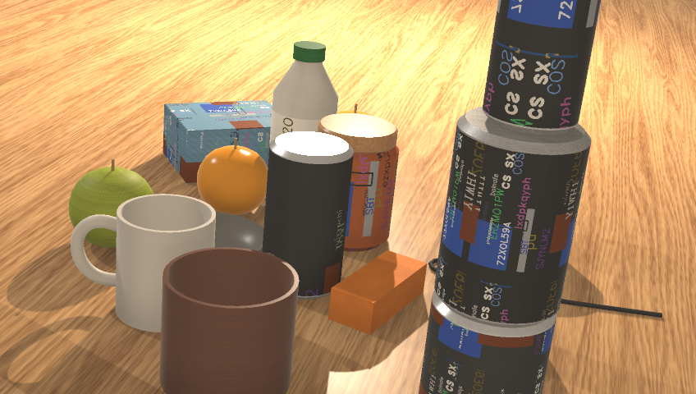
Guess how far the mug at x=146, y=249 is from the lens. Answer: 73.2 centimeters
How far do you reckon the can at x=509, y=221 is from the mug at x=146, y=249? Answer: 29.2 centimeters
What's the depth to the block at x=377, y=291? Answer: 79.0 centimeters
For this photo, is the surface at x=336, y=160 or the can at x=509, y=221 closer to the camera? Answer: the can at x=509, y=221
